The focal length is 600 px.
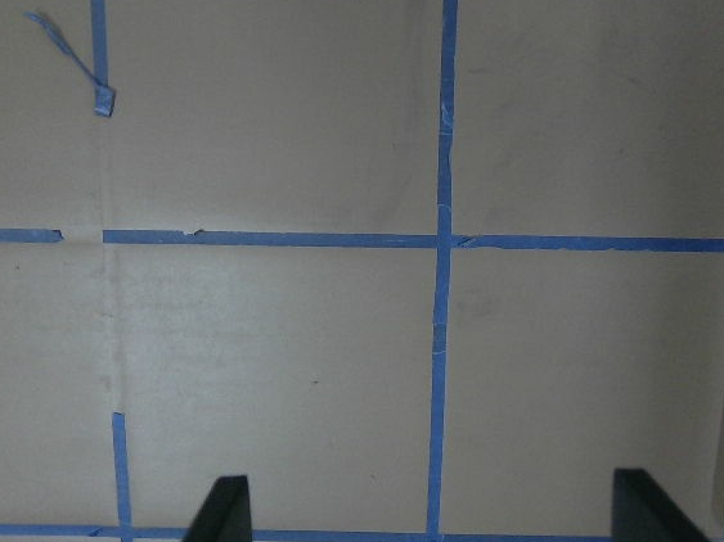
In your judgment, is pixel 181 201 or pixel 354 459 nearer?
pixel 181 201

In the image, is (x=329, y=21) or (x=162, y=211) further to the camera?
(x=162, y=211)

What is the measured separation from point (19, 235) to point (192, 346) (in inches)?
5.86

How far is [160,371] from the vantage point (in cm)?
46.4

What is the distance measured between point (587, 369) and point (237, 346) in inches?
10.49

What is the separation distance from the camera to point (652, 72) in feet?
1.346

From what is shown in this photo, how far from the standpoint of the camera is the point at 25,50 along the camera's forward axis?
16.78 inches

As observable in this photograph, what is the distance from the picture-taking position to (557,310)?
0.443 metres

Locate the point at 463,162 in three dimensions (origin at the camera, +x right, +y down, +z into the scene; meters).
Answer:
(0.073, -0.078, 0.427)

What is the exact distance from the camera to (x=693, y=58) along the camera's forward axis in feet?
1.336

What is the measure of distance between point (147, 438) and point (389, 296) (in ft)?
0.724

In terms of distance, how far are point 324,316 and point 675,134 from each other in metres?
0.285

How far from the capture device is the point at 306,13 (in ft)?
1.358

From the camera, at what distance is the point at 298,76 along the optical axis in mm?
421

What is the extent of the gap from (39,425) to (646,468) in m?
0.477

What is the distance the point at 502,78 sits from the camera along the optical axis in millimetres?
416

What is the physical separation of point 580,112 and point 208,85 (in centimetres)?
26.3

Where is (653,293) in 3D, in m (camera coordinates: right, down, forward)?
(0.217, 0.017, 0.437)

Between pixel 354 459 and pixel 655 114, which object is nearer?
pixel 655 114

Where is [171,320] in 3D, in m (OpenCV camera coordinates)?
(-0.143, 0.037, 0.456)

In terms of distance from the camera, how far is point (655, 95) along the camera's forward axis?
41.3 cm
